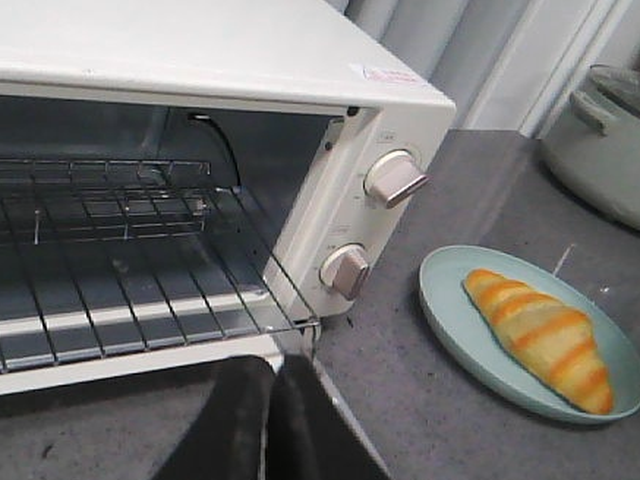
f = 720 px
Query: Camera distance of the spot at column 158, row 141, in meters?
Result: 0.575m
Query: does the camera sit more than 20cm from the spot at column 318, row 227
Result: yes
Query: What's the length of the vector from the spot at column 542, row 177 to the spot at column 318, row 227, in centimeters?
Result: 55.5cm
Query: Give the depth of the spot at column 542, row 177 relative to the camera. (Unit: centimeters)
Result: 92.2cm
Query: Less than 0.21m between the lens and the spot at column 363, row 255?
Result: no
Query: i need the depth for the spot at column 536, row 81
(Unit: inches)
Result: 41.6in
